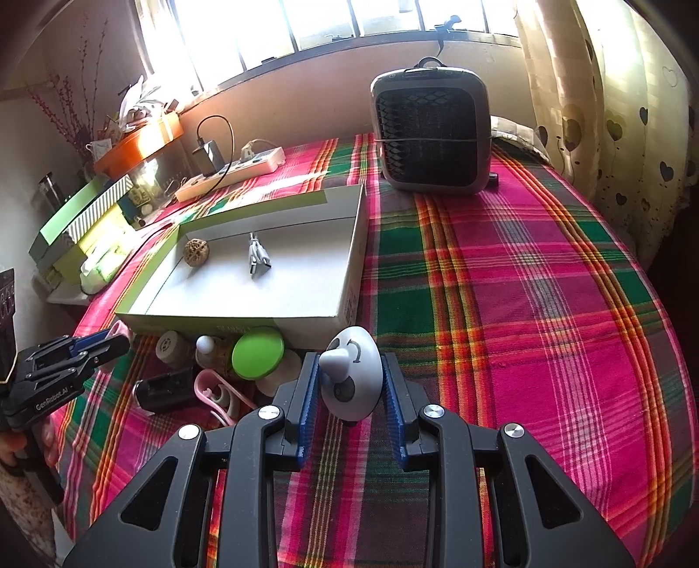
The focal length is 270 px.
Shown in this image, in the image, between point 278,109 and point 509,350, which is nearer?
point 509,350

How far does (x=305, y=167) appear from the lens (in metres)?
0.405

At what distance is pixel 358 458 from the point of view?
0.118 meters

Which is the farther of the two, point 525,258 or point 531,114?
point 531,114

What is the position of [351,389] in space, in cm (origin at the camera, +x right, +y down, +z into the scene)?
(0.2, 3.9, 10.6)

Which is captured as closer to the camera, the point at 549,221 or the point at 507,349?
the point at 507,349

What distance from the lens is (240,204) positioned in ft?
1.181

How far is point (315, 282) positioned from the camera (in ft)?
0.683

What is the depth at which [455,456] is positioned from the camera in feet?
0.190

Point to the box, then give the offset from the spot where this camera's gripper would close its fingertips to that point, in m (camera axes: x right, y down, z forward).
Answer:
(350, 280), offset (0.001, -0.044, 0.034)

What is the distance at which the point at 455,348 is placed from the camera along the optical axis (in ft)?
0.482

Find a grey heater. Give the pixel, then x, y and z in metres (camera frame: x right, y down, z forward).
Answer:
(430,131), at (0.076, -0.147, 0.205)

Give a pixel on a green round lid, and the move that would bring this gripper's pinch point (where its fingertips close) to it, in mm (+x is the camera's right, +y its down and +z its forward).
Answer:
(258,358), offset (-49, -1, 7)

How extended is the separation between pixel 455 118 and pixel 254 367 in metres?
0.245

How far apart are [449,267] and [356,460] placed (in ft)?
0.473

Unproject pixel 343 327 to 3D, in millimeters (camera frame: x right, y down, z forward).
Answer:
(-2, 18, 144)

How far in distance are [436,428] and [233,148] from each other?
2.357 ft

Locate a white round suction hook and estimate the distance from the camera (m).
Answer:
(350, 380), 0.106 m

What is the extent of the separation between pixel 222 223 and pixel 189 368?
0.185 m

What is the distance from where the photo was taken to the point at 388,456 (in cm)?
11.6

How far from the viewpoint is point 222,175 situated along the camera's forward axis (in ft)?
1.436
